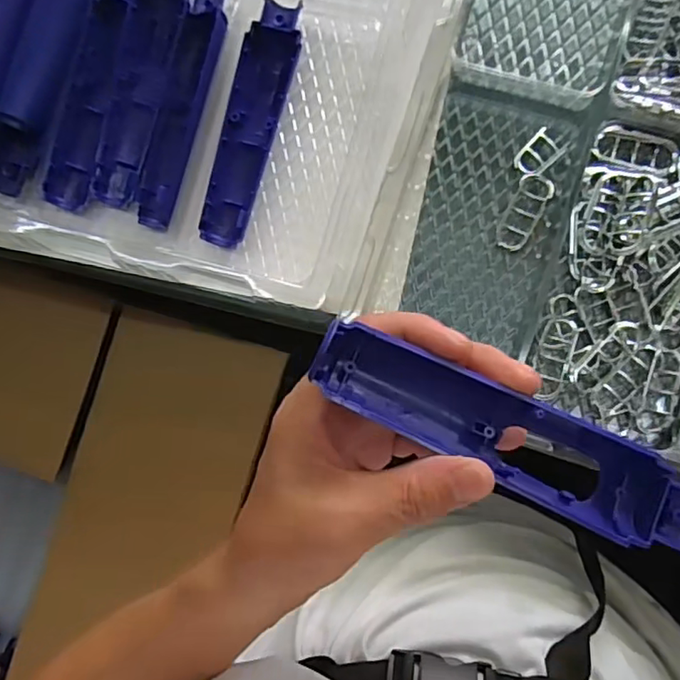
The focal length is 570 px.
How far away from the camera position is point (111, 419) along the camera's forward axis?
22.18 inches

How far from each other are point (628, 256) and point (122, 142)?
35.3 centimetres

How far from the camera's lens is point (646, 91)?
0.37 metres

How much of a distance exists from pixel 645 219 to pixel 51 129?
0.40m

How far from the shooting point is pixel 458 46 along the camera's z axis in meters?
0.41

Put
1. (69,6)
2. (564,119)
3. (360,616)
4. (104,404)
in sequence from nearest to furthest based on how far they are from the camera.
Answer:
(360,616)
(564,119)
(69,6)
(104,404)

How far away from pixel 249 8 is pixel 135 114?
109mm

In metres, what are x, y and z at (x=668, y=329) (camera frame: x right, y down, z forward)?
(0.205, -0.006, 0.352)

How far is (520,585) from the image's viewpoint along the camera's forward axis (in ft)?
1.21

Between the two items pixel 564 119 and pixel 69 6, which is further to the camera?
pixel 69 6

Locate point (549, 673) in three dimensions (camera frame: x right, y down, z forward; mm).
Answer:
(121, 192, 311)

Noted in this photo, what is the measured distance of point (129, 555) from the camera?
1.844 ft

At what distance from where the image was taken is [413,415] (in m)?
0.23

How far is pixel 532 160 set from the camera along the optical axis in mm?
388

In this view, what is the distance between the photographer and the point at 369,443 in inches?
10.82

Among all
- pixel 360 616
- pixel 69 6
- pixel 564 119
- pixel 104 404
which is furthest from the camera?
pixel 104 404

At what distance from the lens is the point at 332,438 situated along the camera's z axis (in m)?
0.24

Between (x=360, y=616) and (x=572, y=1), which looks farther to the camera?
(x=572, y=1)

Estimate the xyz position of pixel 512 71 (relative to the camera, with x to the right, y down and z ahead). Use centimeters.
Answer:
(11.8, -18.1, 40.2)

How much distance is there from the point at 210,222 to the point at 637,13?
31.1 cm

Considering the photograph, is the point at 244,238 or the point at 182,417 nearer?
the point at 244,238

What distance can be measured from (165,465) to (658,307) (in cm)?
46.6
